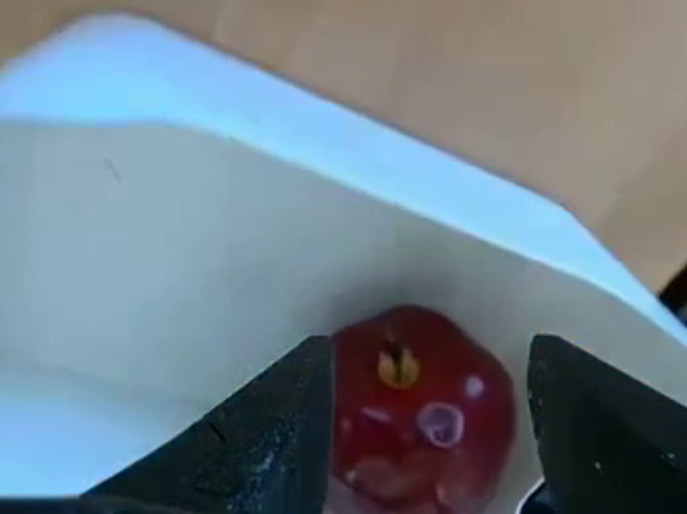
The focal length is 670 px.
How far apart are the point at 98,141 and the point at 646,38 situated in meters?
0.159

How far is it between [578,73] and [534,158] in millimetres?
29

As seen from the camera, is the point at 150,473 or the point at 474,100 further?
the point at 474,100

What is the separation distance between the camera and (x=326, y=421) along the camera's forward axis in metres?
0.094

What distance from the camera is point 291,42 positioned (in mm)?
180

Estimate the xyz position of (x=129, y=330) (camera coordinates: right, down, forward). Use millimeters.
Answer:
(-64, 22, 204)

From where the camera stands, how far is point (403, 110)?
0.197 m

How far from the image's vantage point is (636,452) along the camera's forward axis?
70 millimetres

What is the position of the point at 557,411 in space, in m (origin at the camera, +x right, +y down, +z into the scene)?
(0.029, 0.021, 0.091)

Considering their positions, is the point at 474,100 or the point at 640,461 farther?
the point at 474,100

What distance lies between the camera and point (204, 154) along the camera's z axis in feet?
0.583

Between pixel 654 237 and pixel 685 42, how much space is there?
0.073 meters

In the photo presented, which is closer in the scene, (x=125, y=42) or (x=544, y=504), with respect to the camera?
(x=125, y=42)

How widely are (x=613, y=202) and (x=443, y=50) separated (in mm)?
87

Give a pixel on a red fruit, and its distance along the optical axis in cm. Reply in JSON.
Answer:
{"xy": [414, 413], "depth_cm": 17.7}

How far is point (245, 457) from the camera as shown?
0.217 feet

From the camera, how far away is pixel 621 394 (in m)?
0.081

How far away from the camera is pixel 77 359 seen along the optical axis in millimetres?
207
